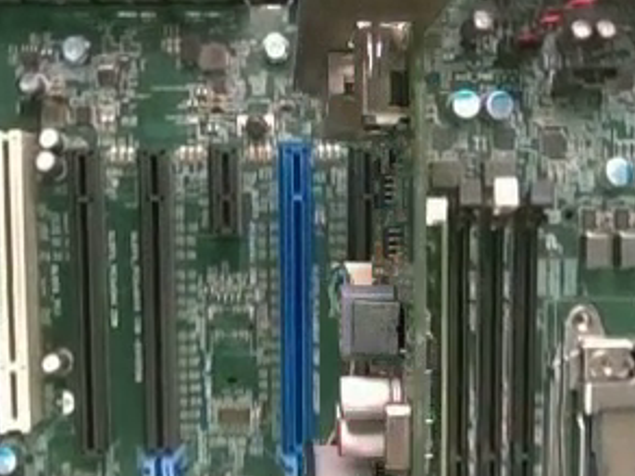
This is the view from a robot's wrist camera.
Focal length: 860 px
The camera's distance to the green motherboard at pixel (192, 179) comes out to 254 mm.
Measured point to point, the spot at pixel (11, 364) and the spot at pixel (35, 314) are 17 mm apart.
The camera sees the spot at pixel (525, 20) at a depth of 256 mm.
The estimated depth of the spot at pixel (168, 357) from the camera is 253 mm.
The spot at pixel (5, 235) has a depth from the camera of 239 mm.
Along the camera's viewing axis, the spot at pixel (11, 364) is 239 mm out.
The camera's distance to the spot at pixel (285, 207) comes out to 248 mm.
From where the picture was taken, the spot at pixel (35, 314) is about 248 mm away.
